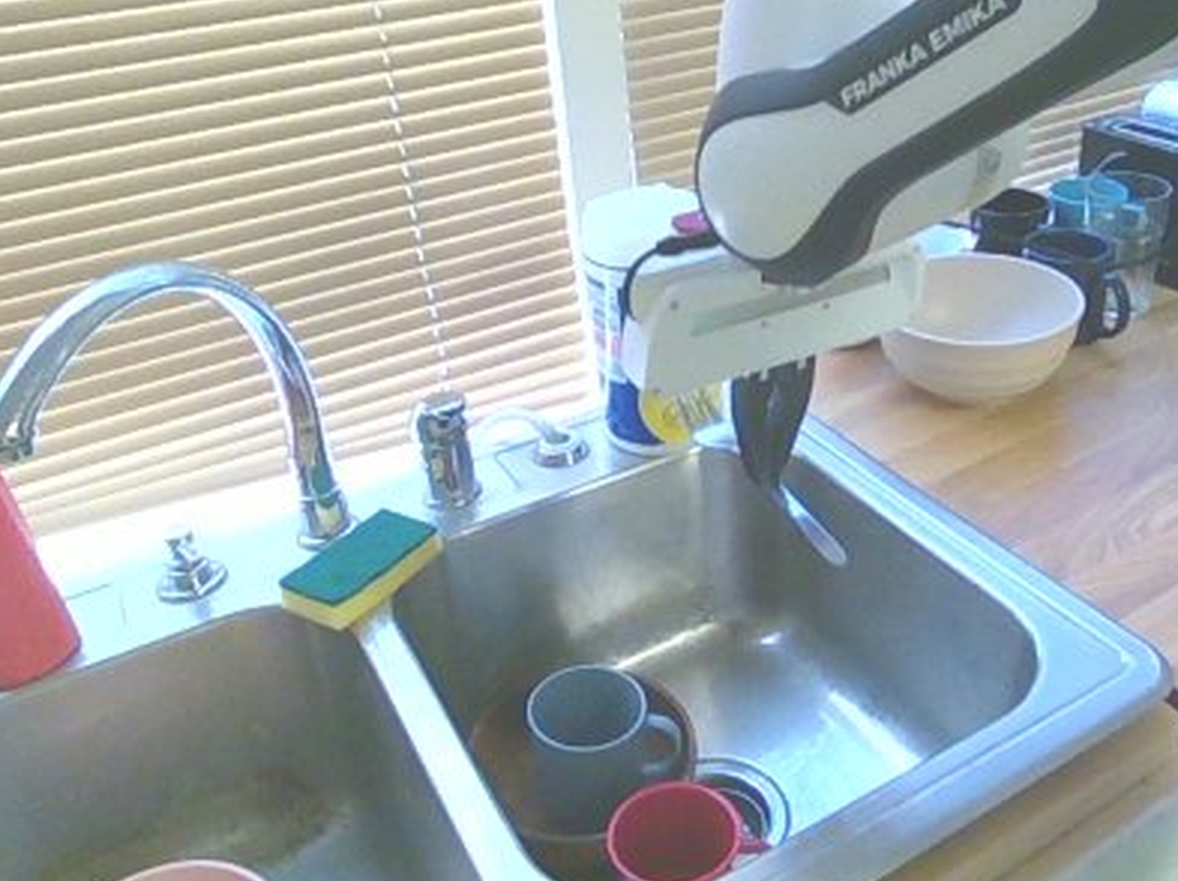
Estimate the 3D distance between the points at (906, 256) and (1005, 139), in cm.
16.9
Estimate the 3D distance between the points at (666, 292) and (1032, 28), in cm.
28.9
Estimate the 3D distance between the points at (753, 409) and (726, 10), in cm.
25.4
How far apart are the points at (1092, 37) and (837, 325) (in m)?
0.346
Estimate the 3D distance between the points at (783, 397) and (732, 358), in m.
0.064
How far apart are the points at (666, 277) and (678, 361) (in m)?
0.053
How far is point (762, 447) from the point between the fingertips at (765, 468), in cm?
3.2
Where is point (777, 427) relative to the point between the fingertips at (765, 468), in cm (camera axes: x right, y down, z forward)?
0.7, -3.1, -2.4
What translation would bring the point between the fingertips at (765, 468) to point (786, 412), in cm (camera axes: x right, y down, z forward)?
1.2, -4.2, -3.0
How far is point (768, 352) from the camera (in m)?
0.718
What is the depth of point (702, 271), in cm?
67.0
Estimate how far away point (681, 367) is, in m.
0.688
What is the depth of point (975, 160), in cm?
56.4
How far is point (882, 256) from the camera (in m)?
0.722
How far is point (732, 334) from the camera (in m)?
0.697
